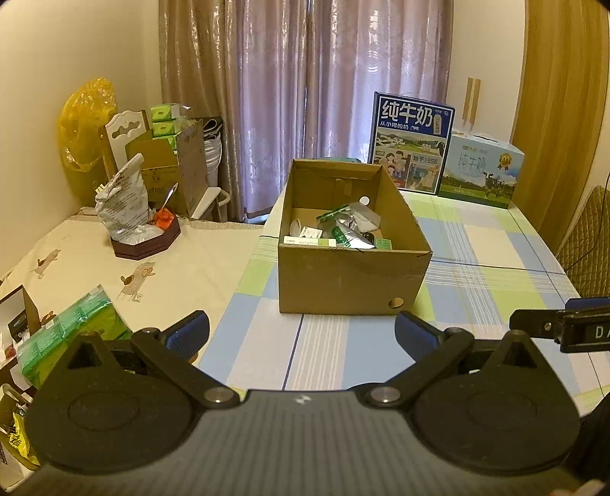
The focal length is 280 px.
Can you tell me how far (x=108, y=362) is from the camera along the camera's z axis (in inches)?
2.49

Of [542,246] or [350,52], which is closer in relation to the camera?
[542,246]

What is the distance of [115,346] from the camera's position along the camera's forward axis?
7.9 centimetres

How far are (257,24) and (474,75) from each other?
120.4cm

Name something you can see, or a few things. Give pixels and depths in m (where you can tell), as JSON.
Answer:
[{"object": "green tissue pack", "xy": [73, 334]}, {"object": "curtain", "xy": [305, 95], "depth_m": 1.523}, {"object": "beige side table", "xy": [183, 260], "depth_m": 0.939}, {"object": "white cap", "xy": [364, 200], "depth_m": 0.672}, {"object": "cardboard box", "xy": [353, 244]}, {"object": "long white-and-green carton", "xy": [310, 241], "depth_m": 0.377}]

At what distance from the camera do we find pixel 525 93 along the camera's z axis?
64.1 centimetres

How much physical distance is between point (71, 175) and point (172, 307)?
42.63 inches

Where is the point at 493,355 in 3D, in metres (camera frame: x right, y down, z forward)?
(0.058, 0.034, 0.068)

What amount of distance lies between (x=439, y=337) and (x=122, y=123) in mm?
1539

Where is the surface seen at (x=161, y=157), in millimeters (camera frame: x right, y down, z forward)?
(-596, -360, 1050)

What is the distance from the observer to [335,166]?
62.1 cm

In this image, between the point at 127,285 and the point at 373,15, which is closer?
the point at 127,285

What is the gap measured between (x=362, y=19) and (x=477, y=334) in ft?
5.42

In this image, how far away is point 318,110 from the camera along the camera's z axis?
5.089 ft

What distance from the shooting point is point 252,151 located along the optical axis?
1762mm

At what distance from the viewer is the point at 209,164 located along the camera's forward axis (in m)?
1.53

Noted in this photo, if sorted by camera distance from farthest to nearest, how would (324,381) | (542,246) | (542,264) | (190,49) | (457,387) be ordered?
(190,49), (542,246), (542,264), (324,381), (457,387)

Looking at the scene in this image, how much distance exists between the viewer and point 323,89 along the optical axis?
149.4 cm
